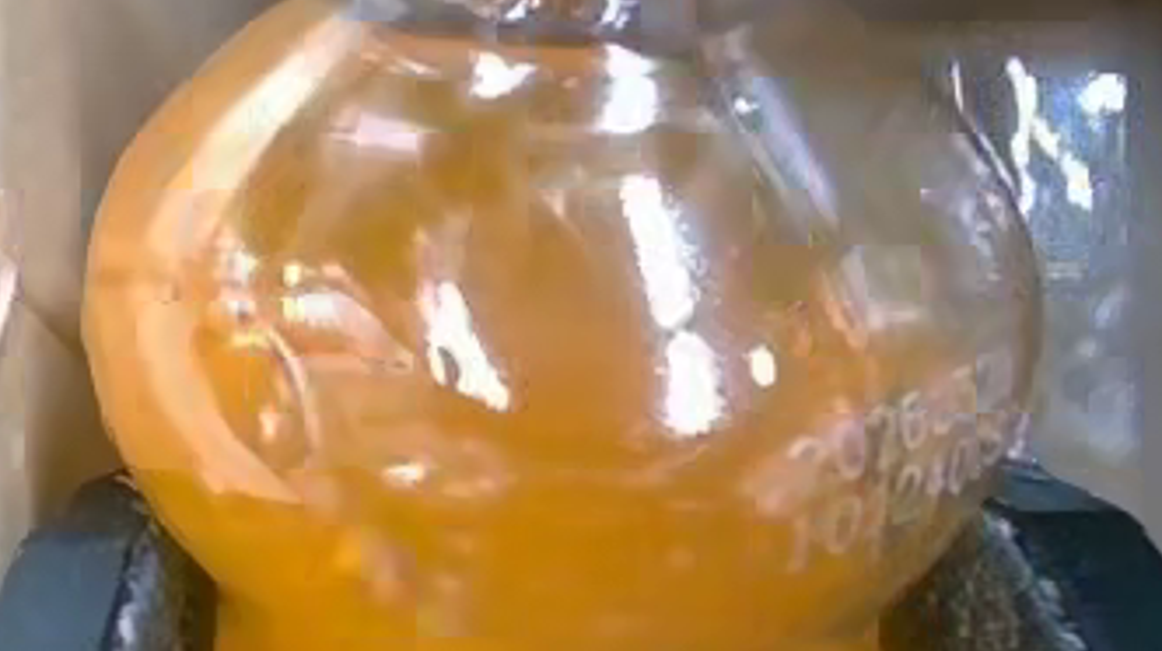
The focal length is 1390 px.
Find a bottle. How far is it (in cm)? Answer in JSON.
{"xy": [561, 313], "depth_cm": 7.3}
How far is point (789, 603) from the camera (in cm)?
7.5
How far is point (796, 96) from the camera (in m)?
0.075
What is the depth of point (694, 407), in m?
0.072
